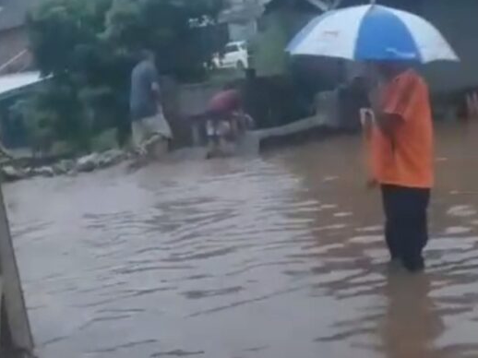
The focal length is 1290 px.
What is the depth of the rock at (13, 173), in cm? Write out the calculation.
Edges: (1, 174), (23, 170)
Physical size ≈ 31.5 cm
Apparent size = √((23 - 1)² + (174 - 170)²) = 22 px
Depth = focal length × physical size / apparent size = 1290 × 31.5 / 22 = 1847.0 cm
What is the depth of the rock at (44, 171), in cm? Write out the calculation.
Edges: (33, 170), (54, 171)
Physical size ≈ 29.1 cm
Apparent size = √((54 - 33)² + (171 - 170)²) = 21 px
Depth = focal length × physical size / apparent size = 1290 × 29.1 / 21 = 1787.6 cm
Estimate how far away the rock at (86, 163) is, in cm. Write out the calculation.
Edges: (74, 167), (98, 160)
Physical size ≈ 35.6 cm
Apparent size = √((98 - 74)² + (167 - 160)²) = 25 px
Depth = focal length × physical size / apparent size = 1290 × 35.6 / 25 = 1837.0 cm
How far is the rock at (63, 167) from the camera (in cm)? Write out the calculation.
Edges: (52, 166), (75, 163)
Physical size ≈ 33.4 cm
Apparent size = √((75 - 52)² + (166 - 163)²) = 23 px
Depth = focal length × physical size / apparent size = 1290 × 33.4 / 23 = 1873.3 cm
